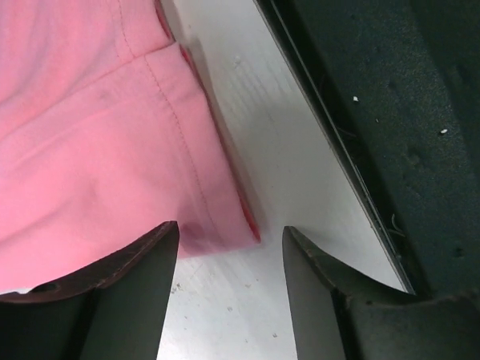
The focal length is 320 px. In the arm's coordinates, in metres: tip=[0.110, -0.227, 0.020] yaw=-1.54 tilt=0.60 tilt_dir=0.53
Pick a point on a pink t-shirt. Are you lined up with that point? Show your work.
Pink t-shirt: pixel (102, 148)
Going straight down, the gripper lands at: (234, 225)
Error right in the image ≈ -0.073 m
Error up in the image ≈ 0.033 m
Image right, in the arm's axes = (cos(yaw), sin(yaw)) = (cos(-1.54), sin(-1.54)) = (0.031, -1.000)
Image up, in the arm's axes = (-sin(yaw), cos(yaw)) = (1.000, 0.031)
Move = error right · image right + error up · image up = -0.073 · (0.031, -1.000) + 0.033 · (1.000, 0.031) = (0.031, 0.074) m
Goal = tip + move = (0.110, -0.227) + (0.031, 0.074) = (0.141, -0.153) m
Distance to move = √(0.031² + 0.074²) = 0.080 m
Lined up (within 0.02 m)? 0.080 ≥ 0.02, so no
